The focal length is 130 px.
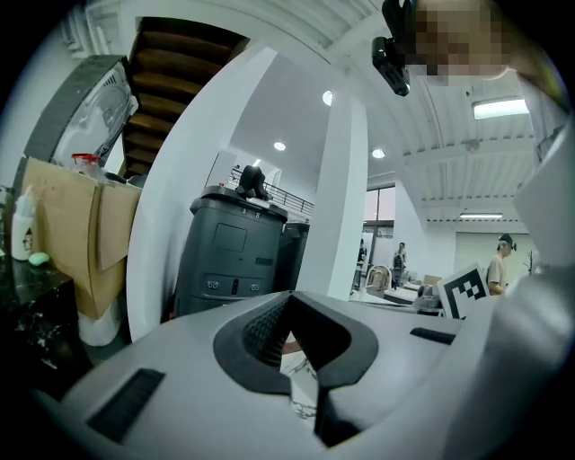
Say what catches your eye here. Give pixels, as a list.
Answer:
- ceiling strip light (500,108)

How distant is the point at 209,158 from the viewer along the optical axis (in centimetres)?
127.0

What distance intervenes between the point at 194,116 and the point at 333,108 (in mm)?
1097

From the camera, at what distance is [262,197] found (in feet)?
2.704

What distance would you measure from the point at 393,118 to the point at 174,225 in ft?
8.261

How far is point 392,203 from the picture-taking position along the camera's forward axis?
505.9 cm

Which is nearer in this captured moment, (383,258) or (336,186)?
(336,186)

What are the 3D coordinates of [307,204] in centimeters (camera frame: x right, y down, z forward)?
(104.4, -134.3, 769.8)

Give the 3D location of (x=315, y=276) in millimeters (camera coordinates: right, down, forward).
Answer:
(140, 260, 693)

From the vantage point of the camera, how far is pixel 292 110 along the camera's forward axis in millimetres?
3873

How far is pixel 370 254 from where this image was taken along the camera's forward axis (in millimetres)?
5457

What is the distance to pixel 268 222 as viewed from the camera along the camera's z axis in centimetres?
79.1

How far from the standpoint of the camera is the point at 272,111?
3.982 m

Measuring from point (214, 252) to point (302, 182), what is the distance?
7.413m

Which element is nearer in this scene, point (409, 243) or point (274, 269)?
point (274, 269)

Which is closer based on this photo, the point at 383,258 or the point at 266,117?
the point at 266,117

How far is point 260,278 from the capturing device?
75.7 cm

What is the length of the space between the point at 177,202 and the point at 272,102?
16.695 feet
